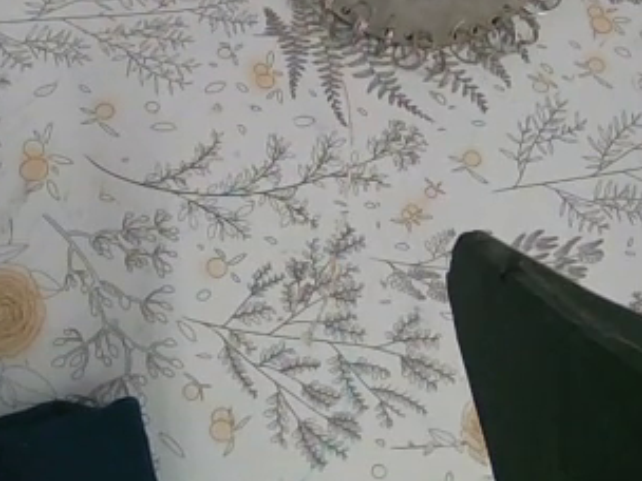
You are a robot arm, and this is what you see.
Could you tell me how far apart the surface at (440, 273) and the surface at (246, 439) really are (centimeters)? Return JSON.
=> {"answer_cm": 11.6}
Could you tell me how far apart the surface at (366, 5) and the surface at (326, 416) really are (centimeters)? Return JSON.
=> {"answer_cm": 20.0}
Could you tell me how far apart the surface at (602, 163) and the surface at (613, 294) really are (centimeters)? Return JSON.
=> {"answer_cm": 6.4}
